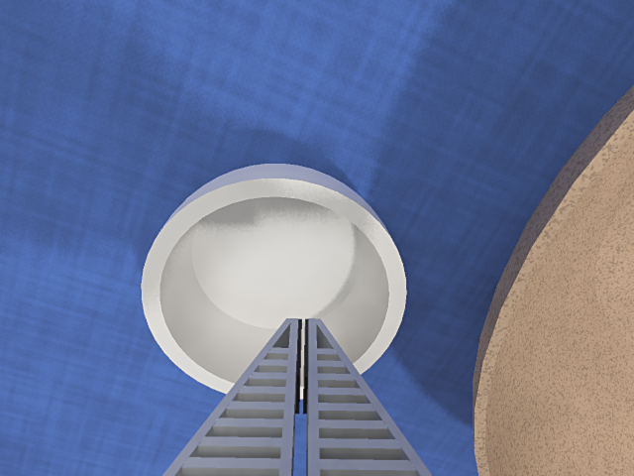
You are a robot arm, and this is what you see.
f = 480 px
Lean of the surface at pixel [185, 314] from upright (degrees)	8
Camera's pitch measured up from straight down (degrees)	26
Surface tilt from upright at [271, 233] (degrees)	90
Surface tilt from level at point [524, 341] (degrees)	40
